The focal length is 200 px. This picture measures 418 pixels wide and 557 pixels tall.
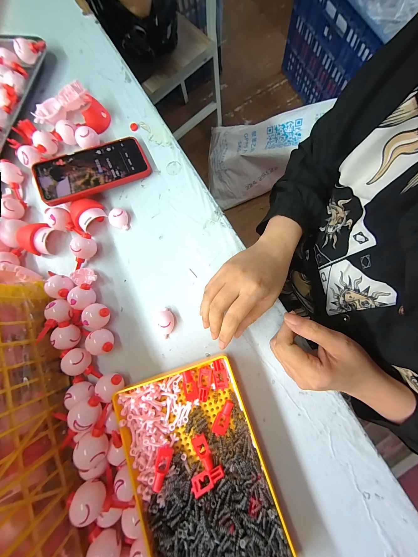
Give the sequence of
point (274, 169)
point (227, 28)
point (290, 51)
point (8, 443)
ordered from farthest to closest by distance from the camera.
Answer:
point (227, 28) → point (290, 51) → point (274, 169) → point (8, 443)

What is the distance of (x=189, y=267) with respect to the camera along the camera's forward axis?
0.989ft

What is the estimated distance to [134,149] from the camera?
1.097 feet

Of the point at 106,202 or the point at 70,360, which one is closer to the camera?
the point at 70,360

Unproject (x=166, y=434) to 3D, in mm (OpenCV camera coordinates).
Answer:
(-52, 193, 250)

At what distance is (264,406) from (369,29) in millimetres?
1222

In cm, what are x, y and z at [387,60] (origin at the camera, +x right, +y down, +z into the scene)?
(13.8, -16.9, 15.7)

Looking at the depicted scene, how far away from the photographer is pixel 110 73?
14.95 inches

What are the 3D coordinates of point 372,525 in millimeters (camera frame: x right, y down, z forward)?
(183, 276, 227)

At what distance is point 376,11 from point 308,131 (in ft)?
1.358

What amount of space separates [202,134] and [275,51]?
0.670m

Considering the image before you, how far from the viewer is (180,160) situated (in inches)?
13.05

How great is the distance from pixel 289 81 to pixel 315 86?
0.735ft

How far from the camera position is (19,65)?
378 mm

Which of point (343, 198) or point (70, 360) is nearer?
point (343, 198)

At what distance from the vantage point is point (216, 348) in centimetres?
27.7

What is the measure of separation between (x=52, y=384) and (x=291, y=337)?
1.029ft

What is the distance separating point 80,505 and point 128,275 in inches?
10.45

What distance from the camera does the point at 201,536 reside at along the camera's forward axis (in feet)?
0.696

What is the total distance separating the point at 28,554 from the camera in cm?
18.9

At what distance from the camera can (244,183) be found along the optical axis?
99.0 cm

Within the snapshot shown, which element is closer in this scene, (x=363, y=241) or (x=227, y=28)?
(x=363, y=241)

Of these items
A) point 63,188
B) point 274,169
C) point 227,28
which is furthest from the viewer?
point 227,28
